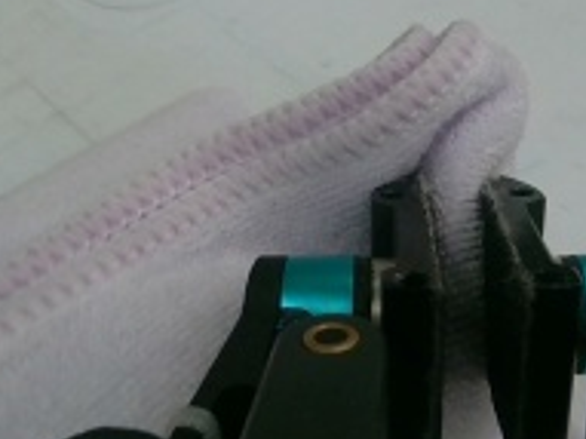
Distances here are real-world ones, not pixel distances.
What's the as-the-crow-flies distance from the spot at pixel 418,406 to the spot at pixel 277,357? Answer: 0.9 inches
What's the as-the-crow-flies distance from the spot at pixel 449,247 to the spot at pixel 492,194? Answer: 0.5 inches
What's the as-the-crow-flies distance from the spot at pixel 357,99 to the spot at pixel 547,50? Answer: 4.2 inches
Estimate the distance from the camera to the spot at pixel 547,50. Answer: 8.5 inches
